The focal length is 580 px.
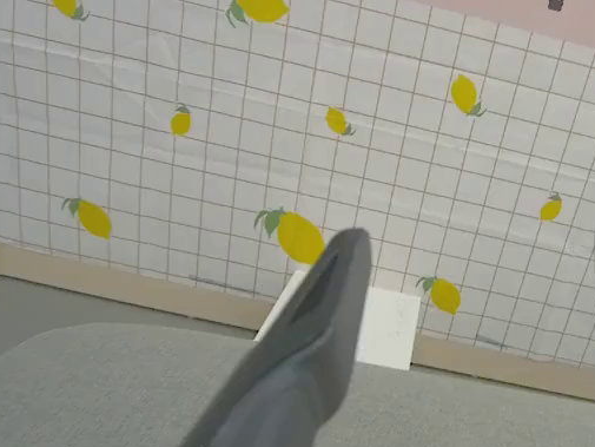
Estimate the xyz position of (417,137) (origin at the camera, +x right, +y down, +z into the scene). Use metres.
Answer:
(0.180, -0.133, 0.859)

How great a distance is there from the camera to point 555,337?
0.938 metres

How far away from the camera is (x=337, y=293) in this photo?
0.093 meters

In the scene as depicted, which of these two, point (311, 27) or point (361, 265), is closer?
point (361, 265)

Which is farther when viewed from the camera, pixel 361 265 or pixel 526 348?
pixel 526 348

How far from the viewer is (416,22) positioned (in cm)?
79.2

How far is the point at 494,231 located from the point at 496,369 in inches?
10.72

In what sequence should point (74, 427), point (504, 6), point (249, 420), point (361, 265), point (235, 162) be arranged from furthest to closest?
point (235, 162), point (504, 6), point (74, 427), point (361, 265), point (249, 420)

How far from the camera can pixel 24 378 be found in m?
0.461

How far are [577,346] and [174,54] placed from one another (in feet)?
2.650

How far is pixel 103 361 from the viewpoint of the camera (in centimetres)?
47.8

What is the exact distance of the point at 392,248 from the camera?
3.106 ft

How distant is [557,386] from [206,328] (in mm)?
636

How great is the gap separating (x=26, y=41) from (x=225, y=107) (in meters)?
0.300

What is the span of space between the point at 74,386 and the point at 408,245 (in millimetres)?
594

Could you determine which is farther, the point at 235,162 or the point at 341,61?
the point at 235,162

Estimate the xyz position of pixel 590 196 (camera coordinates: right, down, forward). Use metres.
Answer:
(0.454, -0.043, 0.822)

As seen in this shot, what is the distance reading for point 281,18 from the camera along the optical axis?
84.1cm

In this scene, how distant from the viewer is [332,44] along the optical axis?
0.836 m

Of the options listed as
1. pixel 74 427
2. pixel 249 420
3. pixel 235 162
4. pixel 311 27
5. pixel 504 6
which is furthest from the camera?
pixel 235 162

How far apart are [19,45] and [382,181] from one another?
0.567 meters

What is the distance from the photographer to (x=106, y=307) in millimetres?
1109

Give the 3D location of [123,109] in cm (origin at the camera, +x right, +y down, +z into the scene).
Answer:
(-25.4, -17.6, 96.3)
